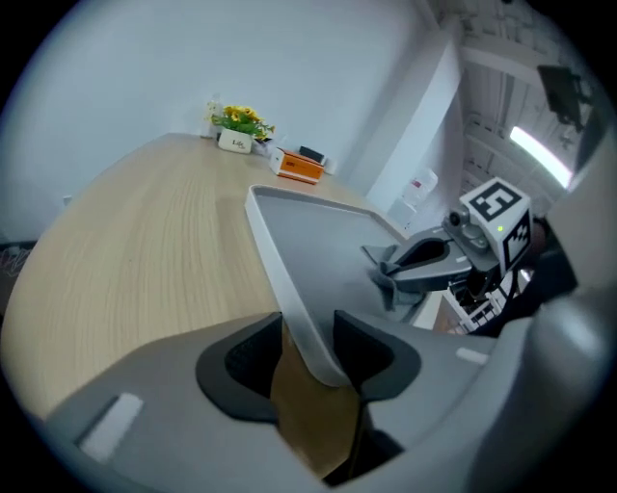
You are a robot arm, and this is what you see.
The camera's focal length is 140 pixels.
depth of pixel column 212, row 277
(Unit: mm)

108 mm.

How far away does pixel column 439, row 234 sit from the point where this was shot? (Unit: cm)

15.7 cm.

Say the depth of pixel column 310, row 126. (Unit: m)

0.764 m.

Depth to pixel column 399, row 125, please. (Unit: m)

0.826 m.

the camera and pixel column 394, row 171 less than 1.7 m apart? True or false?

True.

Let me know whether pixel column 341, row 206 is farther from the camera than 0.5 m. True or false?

False.

